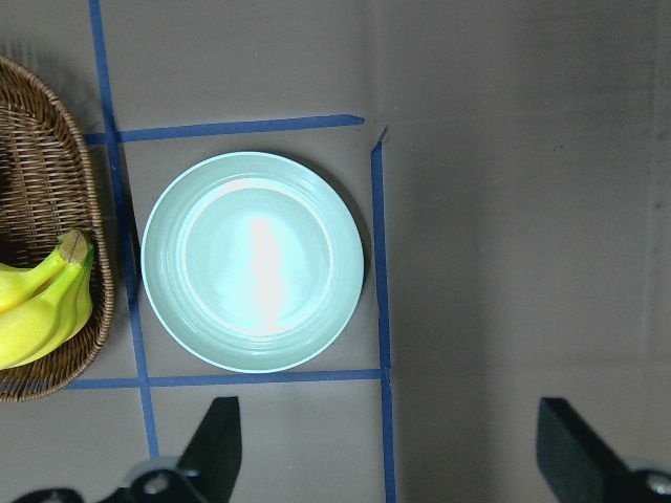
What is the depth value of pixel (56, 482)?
20.1 inches.

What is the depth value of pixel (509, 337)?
18.0 inches.

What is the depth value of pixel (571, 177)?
16.9 inches.

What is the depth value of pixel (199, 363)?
18.7 inches.

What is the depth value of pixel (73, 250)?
15.2 inches.

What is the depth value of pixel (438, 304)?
17.9 inches.

